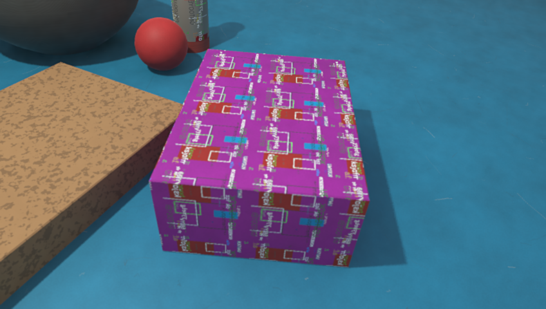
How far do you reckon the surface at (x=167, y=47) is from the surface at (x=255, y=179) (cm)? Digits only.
25
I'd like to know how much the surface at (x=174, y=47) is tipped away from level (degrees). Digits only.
78
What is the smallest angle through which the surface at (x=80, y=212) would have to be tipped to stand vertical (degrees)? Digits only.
0
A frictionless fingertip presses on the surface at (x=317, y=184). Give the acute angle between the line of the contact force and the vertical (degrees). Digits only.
0
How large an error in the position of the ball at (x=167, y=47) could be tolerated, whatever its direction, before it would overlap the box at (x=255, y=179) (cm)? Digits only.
8
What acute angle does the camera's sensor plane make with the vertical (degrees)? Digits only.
40
